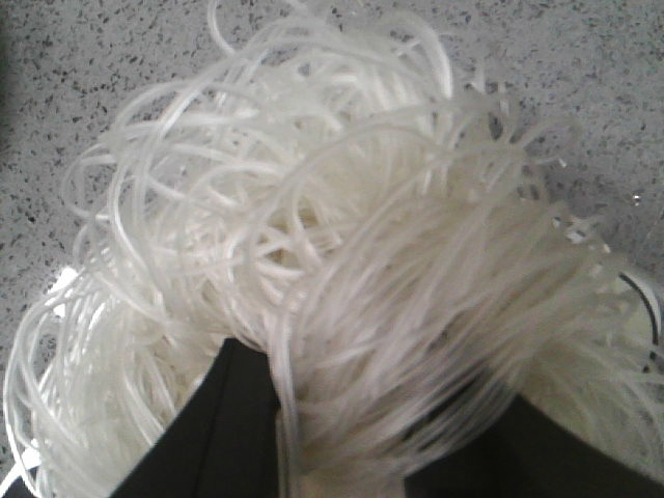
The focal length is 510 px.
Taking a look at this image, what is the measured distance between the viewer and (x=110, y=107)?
0.195m

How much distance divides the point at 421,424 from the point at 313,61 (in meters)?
0.109

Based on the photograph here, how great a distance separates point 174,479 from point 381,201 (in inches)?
2.73

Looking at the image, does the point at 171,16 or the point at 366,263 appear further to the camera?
the point at 171,16

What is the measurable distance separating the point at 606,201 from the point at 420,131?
98mm

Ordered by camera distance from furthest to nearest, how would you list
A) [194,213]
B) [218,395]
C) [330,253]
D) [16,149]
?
[16,149]
[194,213]
[330,253]
[218,395]

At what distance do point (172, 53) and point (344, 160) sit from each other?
4.20 inches

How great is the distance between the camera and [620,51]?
7.81 inches

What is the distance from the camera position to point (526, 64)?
198 millimetres

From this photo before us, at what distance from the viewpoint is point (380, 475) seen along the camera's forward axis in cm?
9.3

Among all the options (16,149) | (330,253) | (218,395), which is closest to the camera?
(218,395)

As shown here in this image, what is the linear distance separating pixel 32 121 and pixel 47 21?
0.040 metres

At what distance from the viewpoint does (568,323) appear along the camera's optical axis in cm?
10.9

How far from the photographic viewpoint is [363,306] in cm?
10.3

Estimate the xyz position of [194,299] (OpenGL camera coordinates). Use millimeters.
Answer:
(-33, -15, -125)

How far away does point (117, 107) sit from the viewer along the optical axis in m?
0.195

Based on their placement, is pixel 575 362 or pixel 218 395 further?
pixel 575 362

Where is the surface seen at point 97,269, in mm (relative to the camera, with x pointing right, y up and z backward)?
(-63, -9, -141)

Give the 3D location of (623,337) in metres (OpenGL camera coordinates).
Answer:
(0.097, -0.033, -0.171)

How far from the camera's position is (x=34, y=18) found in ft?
0.648

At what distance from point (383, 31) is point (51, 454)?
0.588 feet

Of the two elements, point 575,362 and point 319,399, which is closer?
point 319,399

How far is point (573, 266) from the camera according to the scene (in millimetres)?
108
